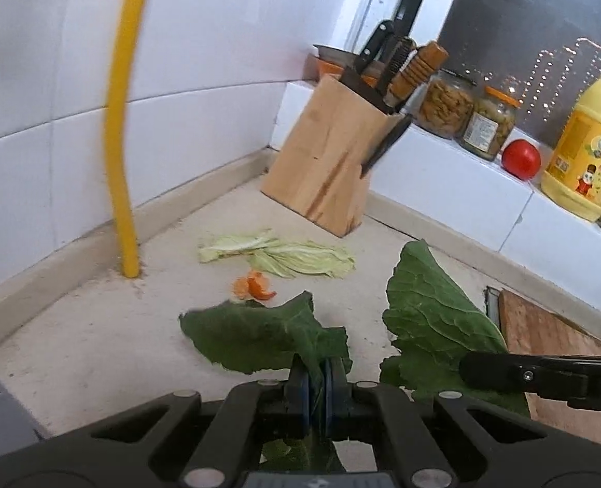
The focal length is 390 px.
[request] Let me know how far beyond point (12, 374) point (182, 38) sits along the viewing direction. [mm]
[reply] 109 millimetres
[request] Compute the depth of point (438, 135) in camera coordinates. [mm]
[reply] 602 millimetres
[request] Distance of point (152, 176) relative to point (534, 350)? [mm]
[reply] 520 millimetres
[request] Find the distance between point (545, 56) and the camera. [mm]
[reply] 549 millimetres
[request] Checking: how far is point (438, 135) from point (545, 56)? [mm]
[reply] 283 millimetres
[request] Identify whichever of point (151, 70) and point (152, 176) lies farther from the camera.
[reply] point (152, 176)
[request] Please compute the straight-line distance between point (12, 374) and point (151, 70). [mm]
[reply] 304 millimetres
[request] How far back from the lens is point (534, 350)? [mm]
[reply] 423 millimetres
